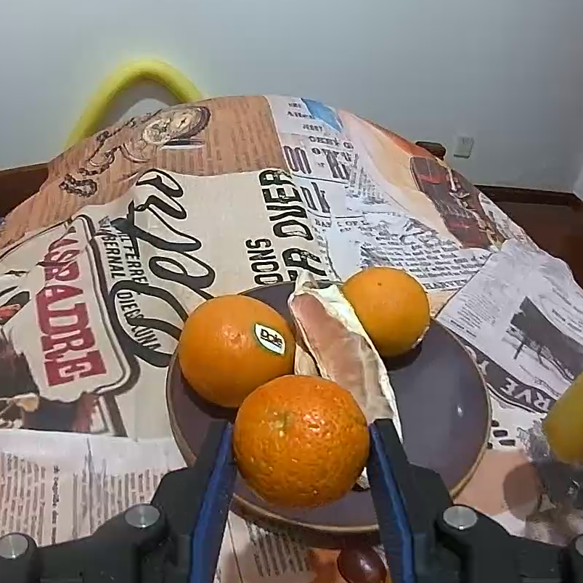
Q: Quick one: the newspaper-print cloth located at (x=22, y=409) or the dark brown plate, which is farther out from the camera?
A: dark brown plate
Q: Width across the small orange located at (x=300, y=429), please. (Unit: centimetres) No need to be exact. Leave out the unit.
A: 3
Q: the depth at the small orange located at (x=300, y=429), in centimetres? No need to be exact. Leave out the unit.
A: 11
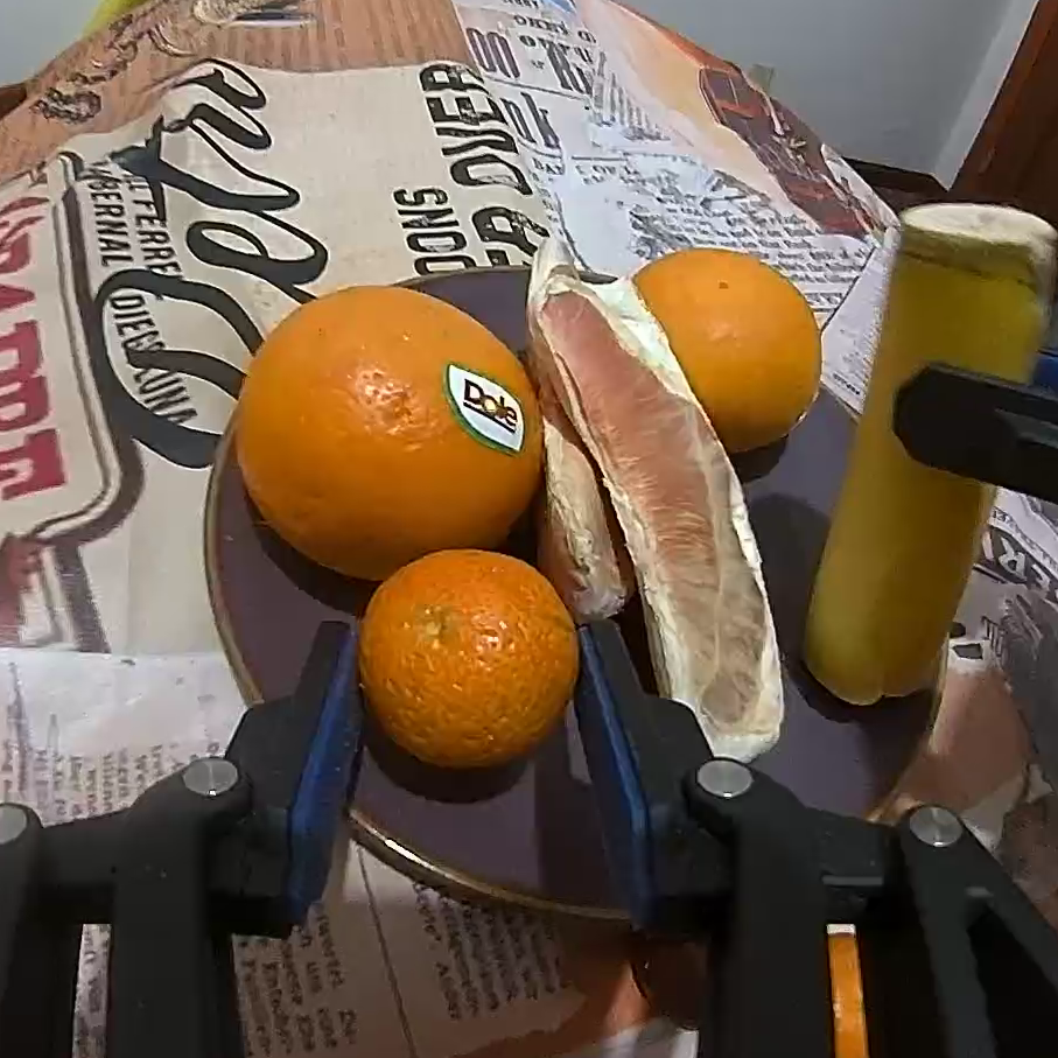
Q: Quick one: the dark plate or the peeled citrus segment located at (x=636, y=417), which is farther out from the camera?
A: peeled citrus segment
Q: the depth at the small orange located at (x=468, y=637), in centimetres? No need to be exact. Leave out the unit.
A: 11
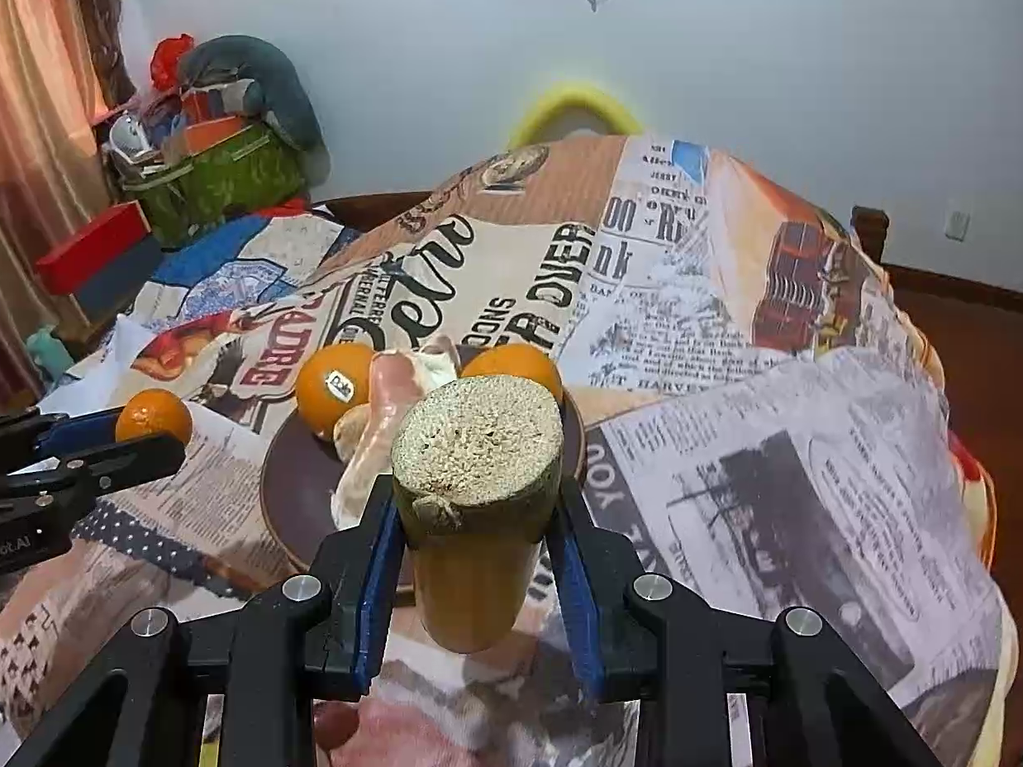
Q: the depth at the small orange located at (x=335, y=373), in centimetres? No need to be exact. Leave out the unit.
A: 30
